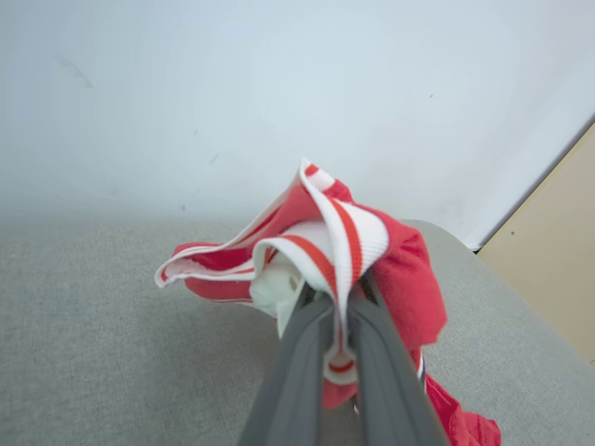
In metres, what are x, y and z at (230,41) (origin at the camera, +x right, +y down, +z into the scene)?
(-0.079, -0.213, 0.357)

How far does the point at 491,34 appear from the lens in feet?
1.699

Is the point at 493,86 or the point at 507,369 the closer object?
the point at 507,369

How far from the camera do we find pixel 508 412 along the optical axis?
0.270 meters

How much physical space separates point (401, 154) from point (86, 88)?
53.8cm

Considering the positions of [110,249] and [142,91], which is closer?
[110,249]

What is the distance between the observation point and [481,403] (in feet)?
0.871

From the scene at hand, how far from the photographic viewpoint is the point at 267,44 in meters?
0.377

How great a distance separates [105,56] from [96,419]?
32.2cm

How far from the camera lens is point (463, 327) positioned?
35.4cm

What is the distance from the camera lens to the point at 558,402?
1.038 feet

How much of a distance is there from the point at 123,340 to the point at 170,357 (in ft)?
0.103

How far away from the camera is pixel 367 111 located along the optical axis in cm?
52.2

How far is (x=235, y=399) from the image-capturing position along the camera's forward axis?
195mm

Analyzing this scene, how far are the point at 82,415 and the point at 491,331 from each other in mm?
423

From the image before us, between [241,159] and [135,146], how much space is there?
0.460ft

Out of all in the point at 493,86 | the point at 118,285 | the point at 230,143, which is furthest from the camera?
the point at 493,86

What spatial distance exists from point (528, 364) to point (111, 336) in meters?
0.447

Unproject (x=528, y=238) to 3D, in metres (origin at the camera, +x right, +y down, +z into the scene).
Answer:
(0.849, 0.058, 1.023)

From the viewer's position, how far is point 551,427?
279 mm

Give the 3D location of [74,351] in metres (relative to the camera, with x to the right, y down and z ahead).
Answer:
(-0.129, 0.075, 0.188)

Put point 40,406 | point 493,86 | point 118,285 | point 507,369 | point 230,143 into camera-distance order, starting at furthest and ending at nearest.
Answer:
point 493,86, point 230,143, point 507,369, point 118,285, point 40,406
